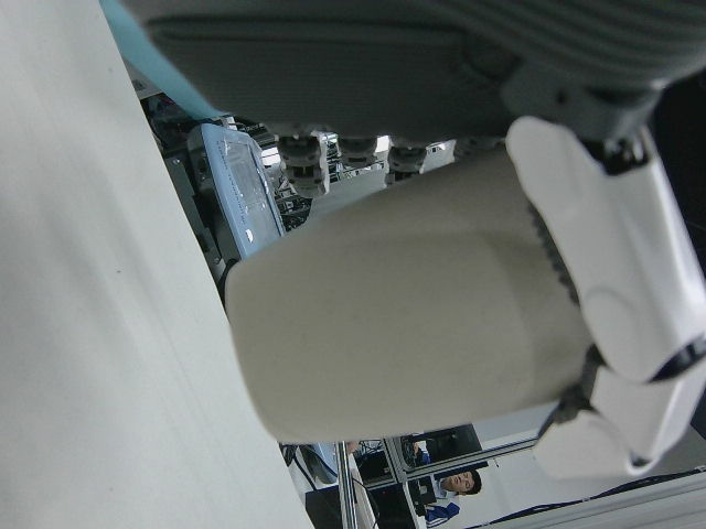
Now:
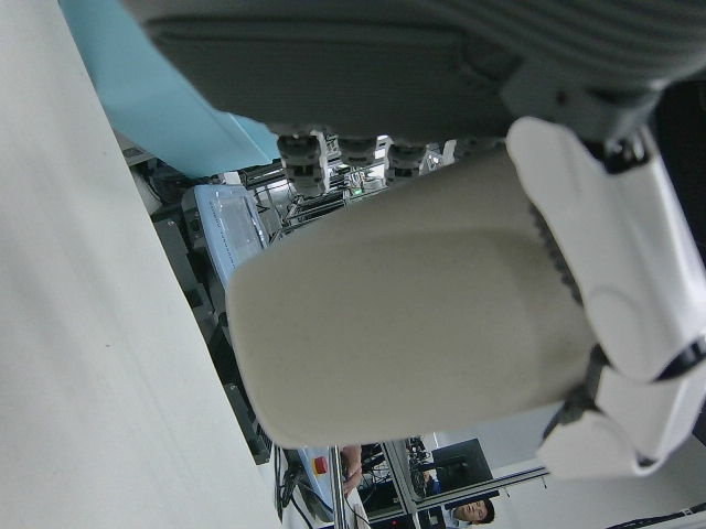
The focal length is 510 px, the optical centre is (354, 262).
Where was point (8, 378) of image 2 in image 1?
[14, 288]
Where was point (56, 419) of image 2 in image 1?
[67, 340]
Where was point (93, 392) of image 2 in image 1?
[104, 318]
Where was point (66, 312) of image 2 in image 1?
[75, 229]
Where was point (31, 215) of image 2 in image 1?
[35, 119]
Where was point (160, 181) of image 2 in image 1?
[161, 123]
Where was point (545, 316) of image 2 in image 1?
moved
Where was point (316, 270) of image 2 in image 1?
moved
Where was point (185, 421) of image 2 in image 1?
[198, 362]
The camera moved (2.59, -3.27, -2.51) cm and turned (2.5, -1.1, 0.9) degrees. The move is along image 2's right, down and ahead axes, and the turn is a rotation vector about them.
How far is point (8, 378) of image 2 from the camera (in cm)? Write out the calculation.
In image 1: (14, 288)
Lens distortion: small
Without the rotation = (14, 288) rotated by (-2.5, 1.1, -0.9) degrees = (27, 315)
Parallax in y = 315 − 378 = -63 px
Pixels from centre = 315 − 262 = 53 px
Depth = (focal length × move down − pixels from centre × move ahead) / parallax = (510 × (-3.27) − 53 × (-2.51)) / (-63) = (-1667.7 − (-133.03)) / (-63) = -1534.67 / (-63) = 24.4 cm
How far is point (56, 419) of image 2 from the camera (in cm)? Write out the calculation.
In image 1: (67, 340)
Lens distortion: small
Without the rotation = (67, 340) rotated by (-2.5, 1.1, -0.9) degrees = (79, 366)
Parallax in y = 366 − 419 = -53 px
Pixels from centre = 366 − 262 = 104 px
Depth = (focal length × move down − pixels from centre × move ahead) / parallax = (510 × (-3.27) − 104 × (-2.51)) / (-53) = (-1667.7 − (-261.04)) / (-53) = -1406.66 / (-53) = 26.5 cm
